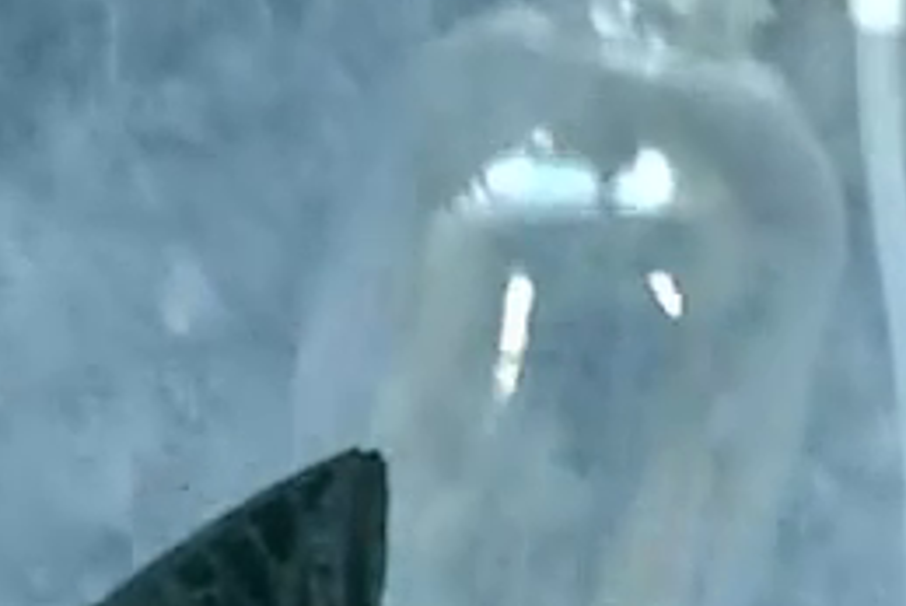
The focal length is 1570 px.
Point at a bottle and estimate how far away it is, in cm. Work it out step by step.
Pixel: (582, 281)
Edge pixels: (300, 390), (779, 494)
Span in the image = √((779 − 300)² + (494 − 390)²) = 490 px
Physical span ≈ 5.0 cm
Distance from the camera = focal length × physical span / span in the image = 1570 × 5.0 / 490 = 16.0 cm
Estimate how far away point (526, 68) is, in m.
0.153
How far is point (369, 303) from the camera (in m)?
0.162
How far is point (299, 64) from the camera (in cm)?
15.8
